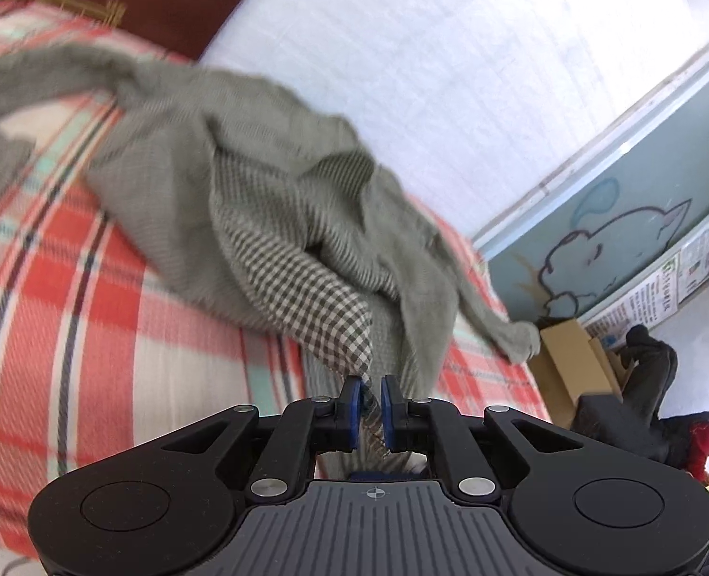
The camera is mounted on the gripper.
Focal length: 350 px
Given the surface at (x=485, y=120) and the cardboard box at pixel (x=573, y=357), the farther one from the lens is the cardboard box at pixel (x=573, y=357).
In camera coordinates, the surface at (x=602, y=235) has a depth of 94.9 centimetres.
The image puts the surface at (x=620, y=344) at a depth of 156.8 centimetres.
